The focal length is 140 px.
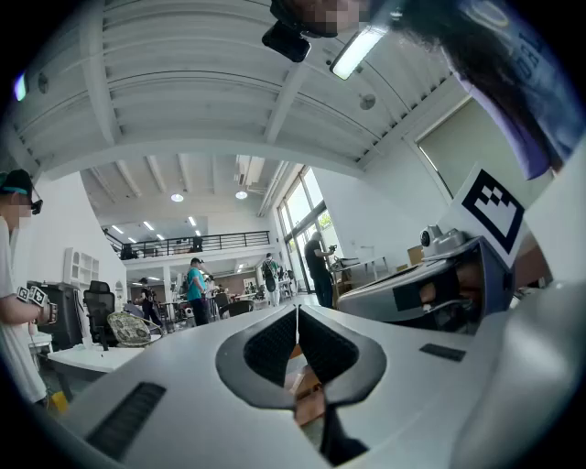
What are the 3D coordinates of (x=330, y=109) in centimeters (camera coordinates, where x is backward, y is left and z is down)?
(-137.8, -45.6, -162.8)

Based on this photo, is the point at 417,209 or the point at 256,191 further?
the point at 256,191

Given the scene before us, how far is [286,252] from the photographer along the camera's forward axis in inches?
249.08

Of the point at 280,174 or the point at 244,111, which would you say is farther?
the point at 280,174

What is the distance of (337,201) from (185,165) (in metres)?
6.001

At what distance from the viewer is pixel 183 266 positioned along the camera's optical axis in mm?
5404

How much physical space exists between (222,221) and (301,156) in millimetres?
6100

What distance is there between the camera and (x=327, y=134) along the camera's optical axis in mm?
1774

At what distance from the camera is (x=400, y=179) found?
1923 mm

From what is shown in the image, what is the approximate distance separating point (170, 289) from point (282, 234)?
5.726 meters

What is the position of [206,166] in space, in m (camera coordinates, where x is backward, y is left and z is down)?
(-4.949, 3.763, -2.999)

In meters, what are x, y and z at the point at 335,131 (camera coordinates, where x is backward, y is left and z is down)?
(-1.744, -0.602, -1.576)

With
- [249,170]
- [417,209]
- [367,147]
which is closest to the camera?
[417,209]

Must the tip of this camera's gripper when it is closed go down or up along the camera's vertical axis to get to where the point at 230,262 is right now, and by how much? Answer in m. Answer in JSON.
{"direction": "down", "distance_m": 1.219}

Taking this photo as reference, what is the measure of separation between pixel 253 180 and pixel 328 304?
548.9 centimetres

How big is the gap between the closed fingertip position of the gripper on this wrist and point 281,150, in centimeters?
192.4

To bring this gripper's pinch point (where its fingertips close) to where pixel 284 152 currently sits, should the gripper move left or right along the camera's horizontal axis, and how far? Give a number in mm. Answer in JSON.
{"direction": "left", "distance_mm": 152}

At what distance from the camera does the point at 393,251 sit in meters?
2.191

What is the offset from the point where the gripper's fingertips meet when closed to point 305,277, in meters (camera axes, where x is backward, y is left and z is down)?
(-5.260, -0.394, 1.546)

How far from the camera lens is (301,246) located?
543.2cm

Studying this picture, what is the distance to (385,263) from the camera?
2.039m

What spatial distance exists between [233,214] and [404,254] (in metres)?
7.198

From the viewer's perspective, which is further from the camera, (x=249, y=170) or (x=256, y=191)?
(x=256, y=191)

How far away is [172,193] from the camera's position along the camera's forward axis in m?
5.542

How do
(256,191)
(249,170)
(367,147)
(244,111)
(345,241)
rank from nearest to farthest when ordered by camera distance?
1. (244,111)
2. (367,147)
3. (345,241)
4. (249,170)
5. (256,191)

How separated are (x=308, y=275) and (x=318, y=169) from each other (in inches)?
149.01

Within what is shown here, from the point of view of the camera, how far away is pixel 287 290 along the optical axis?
5.415 m
